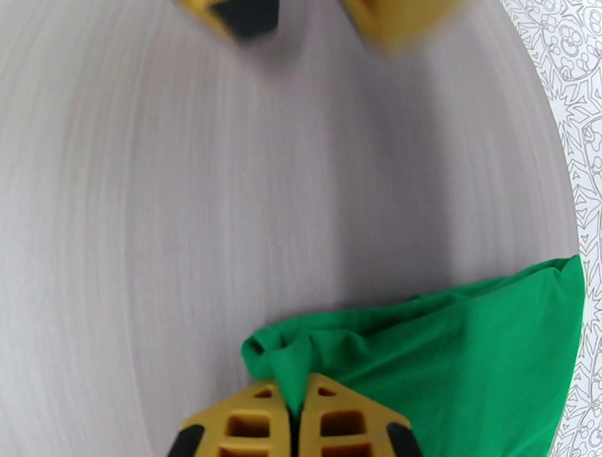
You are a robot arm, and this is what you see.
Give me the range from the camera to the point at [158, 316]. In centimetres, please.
Its depth is about 9.3 cm.
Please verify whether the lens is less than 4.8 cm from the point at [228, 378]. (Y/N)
N
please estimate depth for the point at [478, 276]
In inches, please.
The point at [478, 276] sits about 5.9 in away.
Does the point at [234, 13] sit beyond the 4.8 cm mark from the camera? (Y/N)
Y
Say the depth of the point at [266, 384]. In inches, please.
Roughly 3.2 in.
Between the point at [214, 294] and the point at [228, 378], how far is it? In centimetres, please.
Around 3.0 cm.
